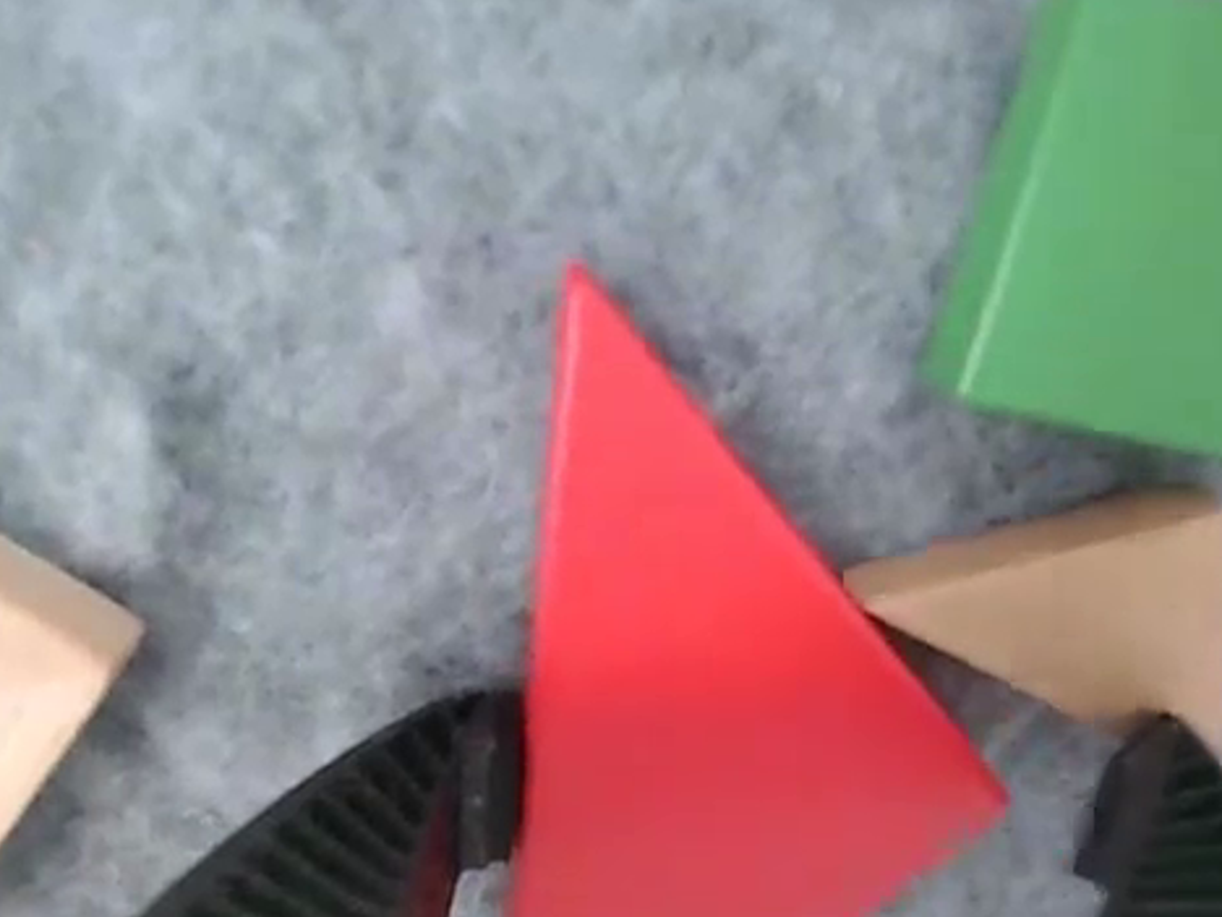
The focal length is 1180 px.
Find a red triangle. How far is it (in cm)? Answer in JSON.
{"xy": [745, 774], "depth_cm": 11.2}
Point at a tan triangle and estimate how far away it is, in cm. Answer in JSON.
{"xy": [1095, 607], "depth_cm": 11.1}
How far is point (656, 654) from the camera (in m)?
0.107
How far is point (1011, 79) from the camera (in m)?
0.102
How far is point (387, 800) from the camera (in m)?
0.101
